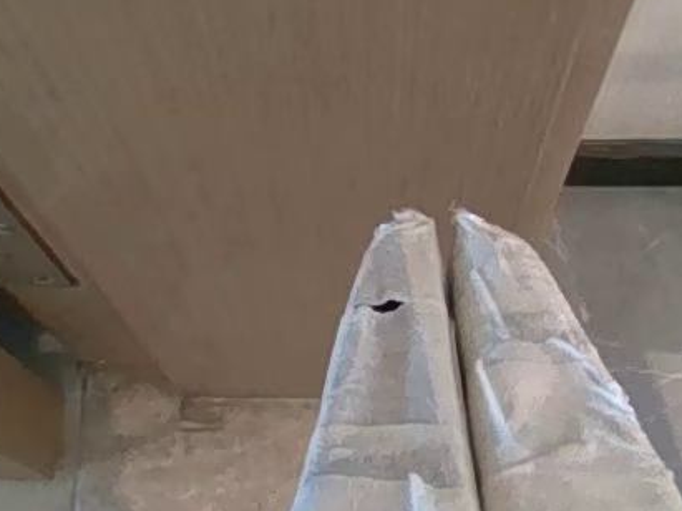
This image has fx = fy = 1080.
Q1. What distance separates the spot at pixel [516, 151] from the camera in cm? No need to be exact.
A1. 35

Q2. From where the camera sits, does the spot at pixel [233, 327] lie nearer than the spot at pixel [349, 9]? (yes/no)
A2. no

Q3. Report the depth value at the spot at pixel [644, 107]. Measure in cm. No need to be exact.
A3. 66

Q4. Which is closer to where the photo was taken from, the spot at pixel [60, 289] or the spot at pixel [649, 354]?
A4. spot at pixel [60, 289]

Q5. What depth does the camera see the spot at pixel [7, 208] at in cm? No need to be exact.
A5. 41

